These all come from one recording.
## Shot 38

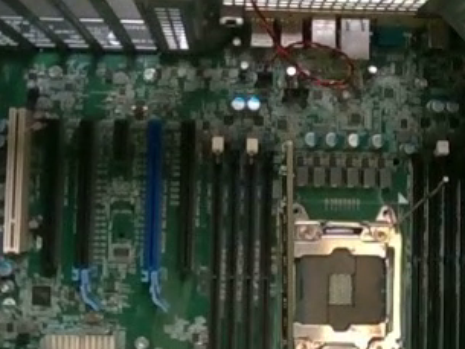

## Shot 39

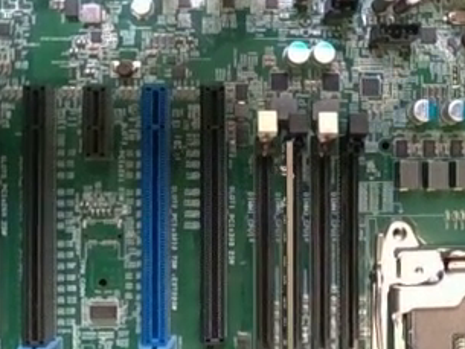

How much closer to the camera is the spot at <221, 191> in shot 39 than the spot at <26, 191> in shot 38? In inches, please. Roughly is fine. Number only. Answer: 6
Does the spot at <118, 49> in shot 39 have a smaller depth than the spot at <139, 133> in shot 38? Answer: Yes.
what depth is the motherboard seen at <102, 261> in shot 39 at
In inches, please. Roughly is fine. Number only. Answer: 9
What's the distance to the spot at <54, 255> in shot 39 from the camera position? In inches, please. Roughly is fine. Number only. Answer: 8
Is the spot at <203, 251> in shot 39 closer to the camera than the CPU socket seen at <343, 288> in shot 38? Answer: Yes.
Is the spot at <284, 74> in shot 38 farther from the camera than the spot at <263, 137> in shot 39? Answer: Yes.
